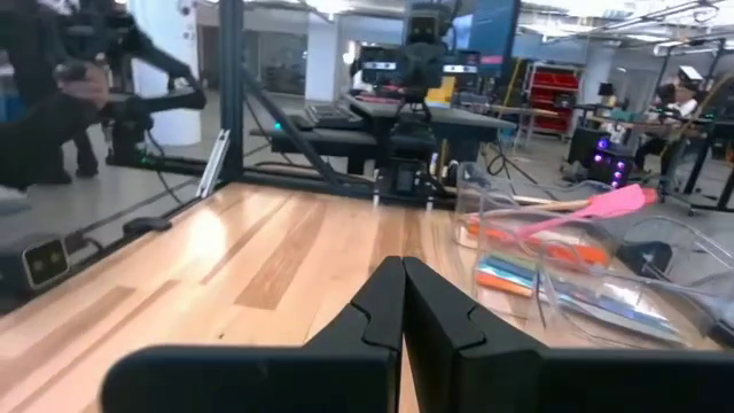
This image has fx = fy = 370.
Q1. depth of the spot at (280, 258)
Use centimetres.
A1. 49.7 centimeters

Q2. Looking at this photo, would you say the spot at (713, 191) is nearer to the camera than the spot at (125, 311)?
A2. no

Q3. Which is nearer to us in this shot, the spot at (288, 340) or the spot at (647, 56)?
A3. the spot at (288, 340)

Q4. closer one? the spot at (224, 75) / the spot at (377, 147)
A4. the spot at (224, 75)

